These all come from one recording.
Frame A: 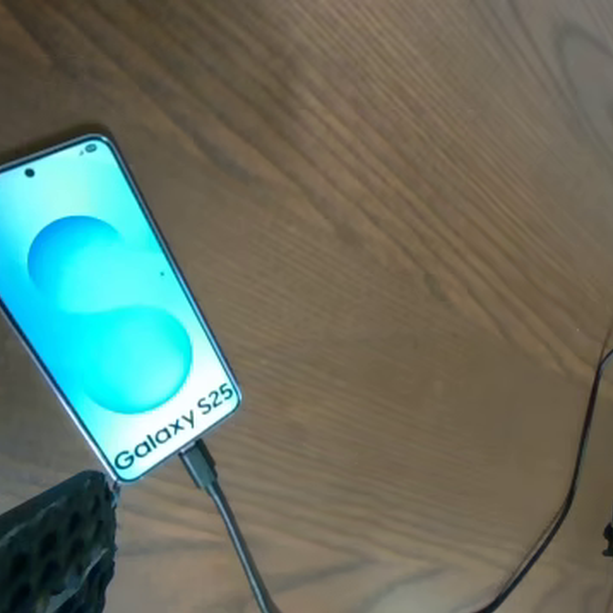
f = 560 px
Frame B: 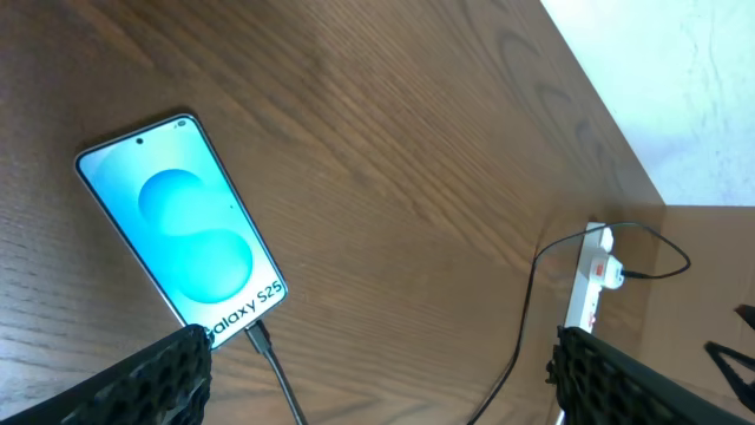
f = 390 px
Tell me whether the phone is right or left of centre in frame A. left
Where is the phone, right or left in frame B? left
